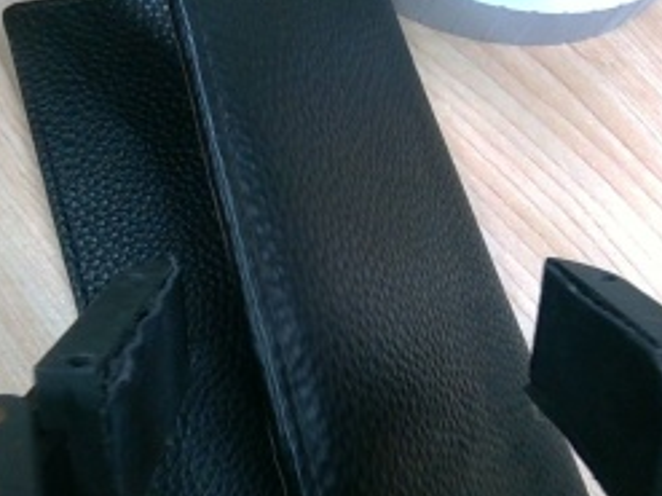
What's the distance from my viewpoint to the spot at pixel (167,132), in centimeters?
14.4 centimeters
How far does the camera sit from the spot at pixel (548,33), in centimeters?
18.2 centimeters
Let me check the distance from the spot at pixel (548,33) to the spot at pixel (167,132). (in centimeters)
12.0 centimeters
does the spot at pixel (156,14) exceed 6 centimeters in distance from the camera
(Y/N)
Y
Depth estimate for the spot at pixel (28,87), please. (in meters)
0.142 meters
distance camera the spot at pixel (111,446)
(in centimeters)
6.2 centimeters
